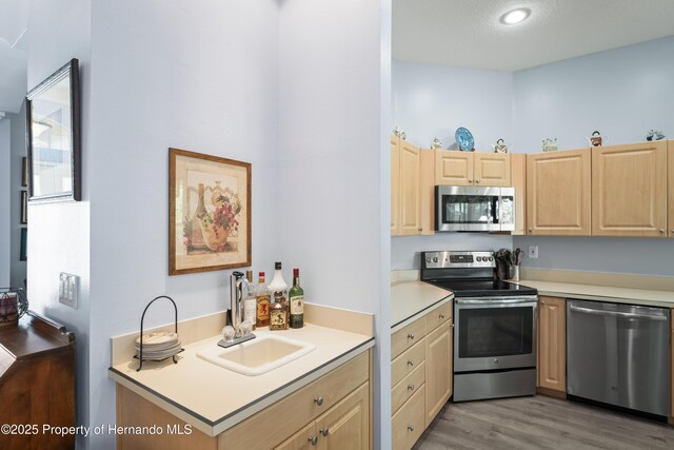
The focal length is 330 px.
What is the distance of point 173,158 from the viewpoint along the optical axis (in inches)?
57.3

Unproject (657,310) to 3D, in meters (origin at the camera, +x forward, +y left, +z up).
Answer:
(2.36, -2.27, -0.60)

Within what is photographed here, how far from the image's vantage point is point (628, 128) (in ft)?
9.68

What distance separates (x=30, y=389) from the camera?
1187 millimetres

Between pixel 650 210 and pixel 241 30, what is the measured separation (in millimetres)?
3232

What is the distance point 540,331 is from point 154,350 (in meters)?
2.86

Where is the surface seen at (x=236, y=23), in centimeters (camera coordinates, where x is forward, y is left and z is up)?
(172, 52, 104)

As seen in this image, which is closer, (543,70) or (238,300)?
(238,300)

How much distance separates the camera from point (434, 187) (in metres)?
2.96

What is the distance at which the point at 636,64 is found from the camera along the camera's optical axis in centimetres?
292

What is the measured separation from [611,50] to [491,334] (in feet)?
9.07

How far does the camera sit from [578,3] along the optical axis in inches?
93.4

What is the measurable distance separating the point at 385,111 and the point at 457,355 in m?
1.98

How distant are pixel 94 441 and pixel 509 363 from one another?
8.97ft

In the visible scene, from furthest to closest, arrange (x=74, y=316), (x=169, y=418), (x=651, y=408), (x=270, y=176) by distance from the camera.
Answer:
(x=651, y=408), (x=270, y=176), (x=74, y=316), (x=169, y=418)

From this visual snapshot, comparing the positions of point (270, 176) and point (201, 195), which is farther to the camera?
point (270, 176)

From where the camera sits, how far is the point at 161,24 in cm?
143

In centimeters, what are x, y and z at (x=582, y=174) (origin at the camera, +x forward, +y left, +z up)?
(286, -210, 43)

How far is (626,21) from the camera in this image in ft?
8.51

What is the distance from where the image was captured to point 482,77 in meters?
3.42

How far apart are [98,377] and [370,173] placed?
138 cm

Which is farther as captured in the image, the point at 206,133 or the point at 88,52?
the point at 206,133

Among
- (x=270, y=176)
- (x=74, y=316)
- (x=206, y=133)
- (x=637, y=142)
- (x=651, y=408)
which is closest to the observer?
(x=74, y=316)
